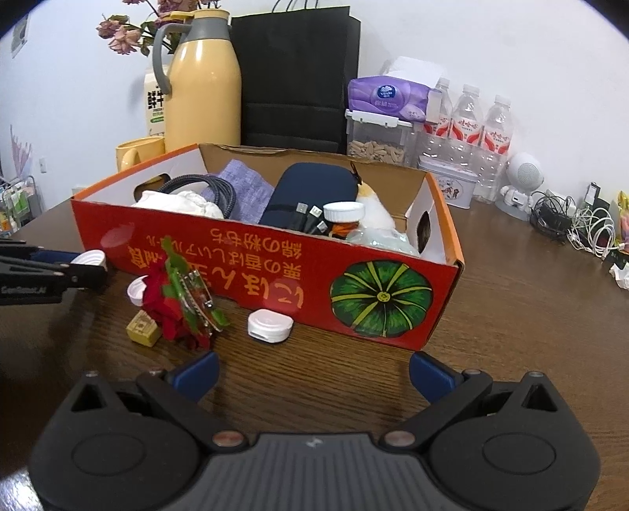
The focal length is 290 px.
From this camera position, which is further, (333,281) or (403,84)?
(403,84)

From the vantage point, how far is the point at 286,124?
48.4 centimetres

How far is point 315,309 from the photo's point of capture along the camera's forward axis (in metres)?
0.19

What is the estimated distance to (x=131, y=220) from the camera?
18.4 cm

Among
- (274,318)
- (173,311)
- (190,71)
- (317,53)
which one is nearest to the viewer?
(173,311)

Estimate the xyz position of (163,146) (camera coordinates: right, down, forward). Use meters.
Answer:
(-0.272, -0.246, 0.431)

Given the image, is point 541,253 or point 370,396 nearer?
point 370,396

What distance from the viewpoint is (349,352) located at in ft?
0.60

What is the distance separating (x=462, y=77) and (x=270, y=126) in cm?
39.7

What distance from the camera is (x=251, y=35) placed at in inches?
15.82

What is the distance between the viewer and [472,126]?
42.9 cm

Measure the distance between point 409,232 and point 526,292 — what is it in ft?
0.50

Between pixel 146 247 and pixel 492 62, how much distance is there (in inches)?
25.66

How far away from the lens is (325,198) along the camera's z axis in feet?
0.74

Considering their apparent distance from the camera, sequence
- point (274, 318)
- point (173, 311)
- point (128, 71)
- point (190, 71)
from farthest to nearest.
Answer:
point (128, 71), point (190, 71), point (274, 318), point (173, 311)

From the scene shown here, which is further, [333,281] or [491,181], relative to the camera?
[491,181]

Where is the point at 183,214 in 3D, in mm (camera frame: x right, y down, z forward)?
(-83, -43, 168)

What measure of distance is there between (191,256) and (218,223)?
0.04 meters

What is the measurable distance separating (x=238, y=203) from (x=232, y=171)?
45 millimetres

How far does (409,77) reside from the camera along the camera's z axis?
0.39 metres

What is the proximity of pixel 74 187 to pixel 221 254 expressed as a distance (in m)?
1.36

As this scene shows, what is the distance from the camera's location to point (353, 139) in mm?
453

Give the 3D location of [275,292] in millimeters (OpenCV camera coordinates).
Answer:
(-25, 5, 186)
